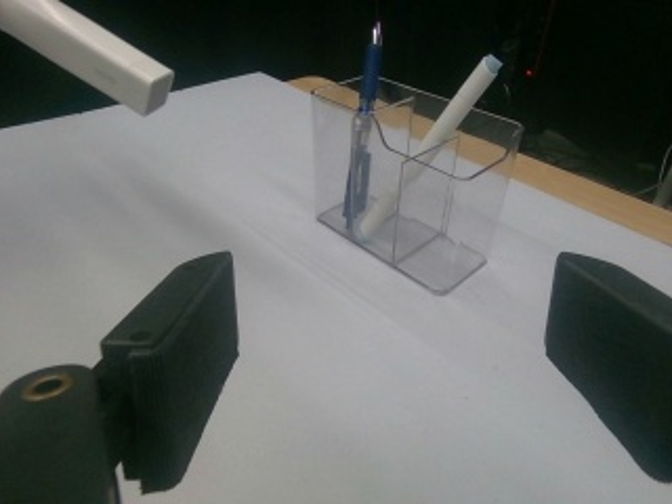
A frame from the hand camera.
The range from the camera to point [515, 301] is 29.4 cm.
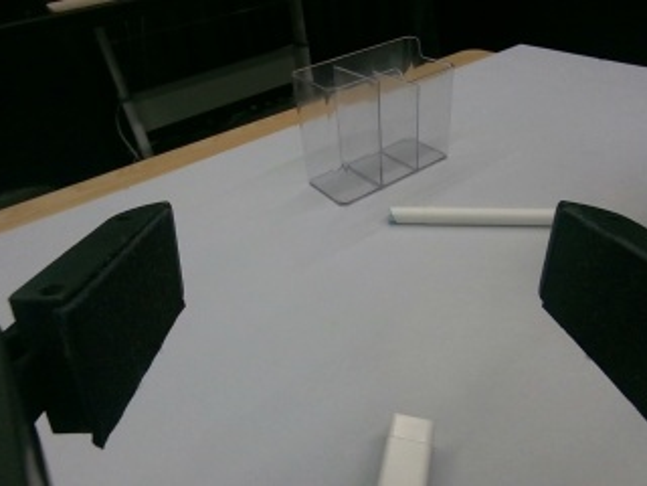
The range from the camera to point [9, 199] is 177.4 cm.
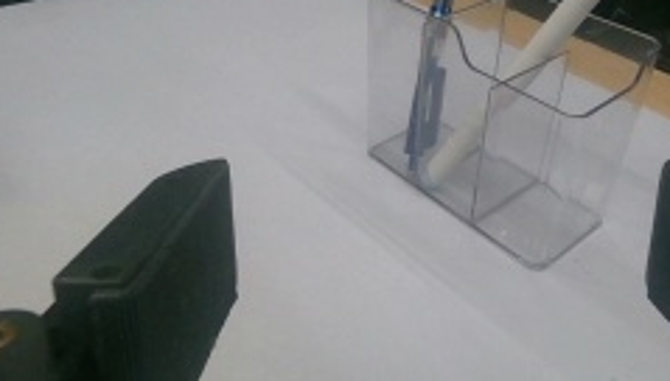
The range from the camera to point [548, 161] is 24.6 cm.
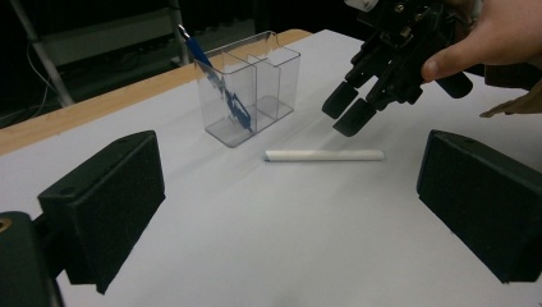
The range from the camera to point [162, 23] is 170.0 cm.
